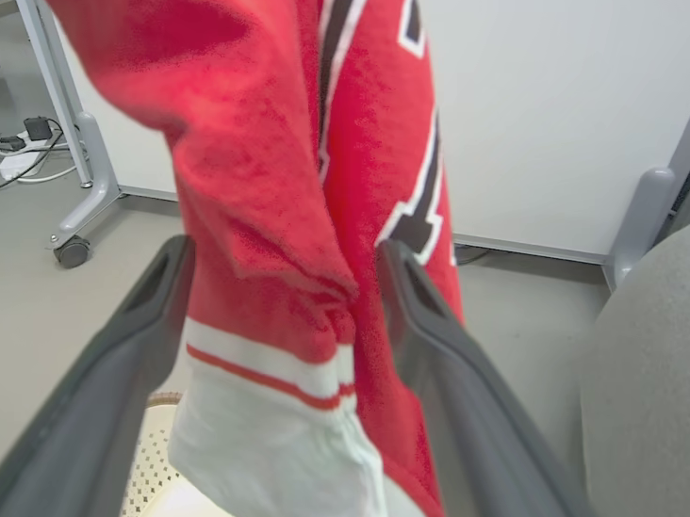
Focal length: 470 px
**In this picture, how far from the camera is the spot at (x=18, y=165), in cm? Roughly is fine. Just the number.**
111

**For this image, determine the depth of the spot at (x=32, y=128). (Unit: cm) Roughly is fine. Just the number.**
118

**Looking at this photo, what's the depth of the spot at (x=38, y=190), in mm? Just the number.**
1045

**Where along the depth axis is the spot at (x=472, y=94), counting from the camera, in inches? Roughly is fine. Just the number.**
25

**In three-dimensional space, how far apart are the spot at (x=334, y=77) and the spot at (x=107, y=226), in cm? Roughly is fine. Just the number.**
97

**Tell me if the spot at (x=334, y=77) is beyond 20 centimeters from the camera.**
no

